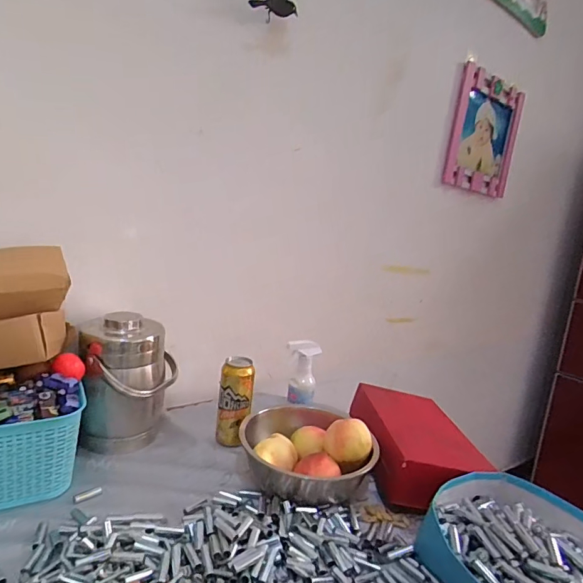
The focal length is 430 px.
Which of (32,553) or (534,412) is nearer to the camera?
(32,553)

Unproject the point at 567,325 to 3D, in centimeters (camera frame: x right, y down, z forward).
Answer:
(122.6, 15.2, 192.2)

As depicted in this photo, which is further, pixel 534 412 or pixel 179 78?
pixel 534 412

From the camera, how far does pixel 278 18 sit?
2.875ft

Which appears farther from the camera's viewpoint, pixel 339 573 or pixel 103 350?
pixel 103 350

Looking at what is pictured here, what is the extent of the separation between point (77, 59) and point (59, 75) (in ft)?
0.150

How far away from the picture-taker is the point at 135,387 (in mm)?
797

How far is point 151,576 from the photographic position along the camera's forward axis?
0.508m

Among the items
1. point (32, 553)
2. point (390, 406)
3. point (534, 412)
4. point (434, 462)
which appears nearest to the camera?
point (32, 553)

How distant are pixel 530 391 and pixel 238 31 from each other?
2.024 m

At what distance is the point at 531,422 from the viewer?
2153mm

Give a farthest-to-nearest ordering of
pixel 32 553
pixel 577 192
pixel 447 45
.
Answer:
pixel 577 192
pixel 447 45
pixel 32 553

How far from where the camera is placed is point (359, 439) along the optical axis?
0.735 meters

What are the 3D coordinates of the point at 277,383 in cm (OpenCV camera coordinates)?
(-3.7, 24.0, 112.8)

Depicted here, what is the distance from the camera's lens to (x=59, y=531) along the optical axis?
58.2 cm

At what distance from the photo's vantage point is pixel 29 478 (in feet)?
2.047

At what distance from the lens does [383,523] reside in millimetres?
679

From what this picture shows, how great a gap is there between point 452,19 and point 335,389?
44.69 inches

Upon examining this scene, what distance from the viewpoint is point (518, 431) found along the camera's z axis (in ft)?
7.112

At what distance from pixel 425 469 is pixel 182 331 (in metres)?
0.588

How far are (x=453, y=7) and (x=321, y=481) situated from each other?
51.71 inches

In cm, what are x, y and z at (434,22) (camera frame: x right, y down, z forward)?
(41.2, -77.4, 124.2)

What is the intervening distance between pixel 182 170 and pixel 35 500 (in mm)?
676
